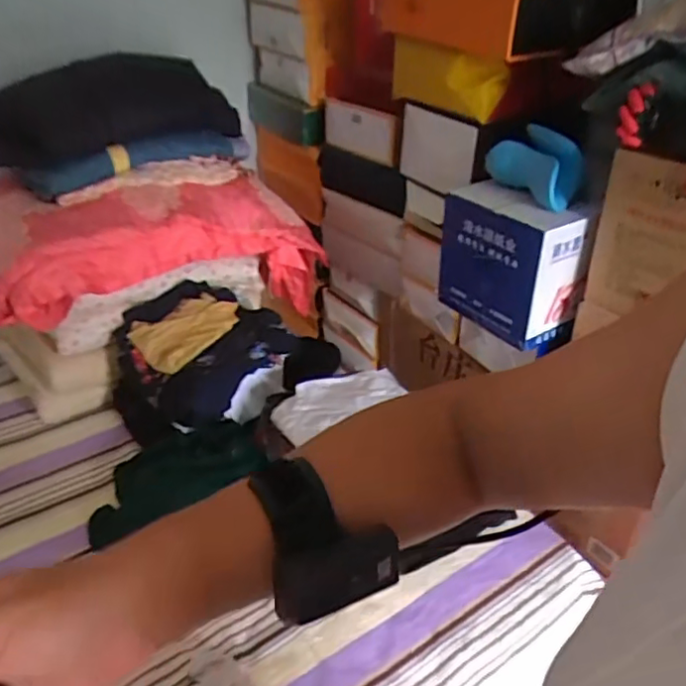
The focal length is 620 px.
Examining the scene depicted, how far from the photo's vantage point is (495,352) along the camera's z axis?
1.489 m

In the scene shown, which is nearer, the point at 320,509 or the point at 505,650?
the point at 320,509

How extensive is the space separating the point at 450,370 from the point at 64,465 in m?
0.894

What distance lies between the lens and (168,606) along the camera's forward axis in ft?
1.013

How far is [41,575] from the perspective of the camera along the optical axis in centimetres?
27.7

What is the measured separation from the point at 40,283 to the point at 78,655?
1.112m

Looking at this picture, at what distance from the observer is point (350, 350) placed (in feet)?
5.760

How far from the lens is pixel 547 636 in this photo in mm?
1039

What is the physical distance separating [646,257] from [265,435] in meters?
0.766

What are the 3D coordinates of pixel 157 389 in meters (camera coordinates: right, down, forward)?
(-0.394, 0.098, 1.313)

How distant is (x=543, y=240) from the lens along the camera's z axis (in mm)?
1070

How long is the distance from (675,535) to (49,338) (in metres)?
1.335

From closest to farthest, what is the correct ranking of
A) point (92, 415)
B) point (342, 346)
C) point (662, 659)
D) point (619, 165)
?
point (662, 659)
point (619, 165)
point (92, 415)
point (342, 346)

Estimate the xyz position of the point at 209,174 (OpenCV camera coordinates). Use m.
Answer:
(-0.325, -0.410, 1.512)

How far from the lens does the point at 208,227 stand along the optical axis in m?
1.431

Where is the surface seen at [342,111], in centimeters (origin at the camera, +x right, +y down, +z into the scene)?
(-0.1, -60.1, 161.0)

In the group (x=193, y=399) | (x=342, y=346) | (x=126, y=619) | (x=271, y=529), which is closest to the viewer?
(x=126, y=619)

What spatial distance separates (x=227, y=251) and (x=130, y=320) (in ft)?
0.961

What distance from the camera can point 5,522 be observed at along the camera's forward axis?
1.191m

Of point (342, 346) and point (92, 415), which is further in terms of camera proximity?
point (342, 346)

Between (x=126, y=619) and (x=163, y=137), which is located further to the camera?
(x=163, y=137)

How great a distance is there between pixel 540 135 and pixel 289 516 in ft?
3.327

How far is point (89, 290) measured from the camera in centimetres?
131.8
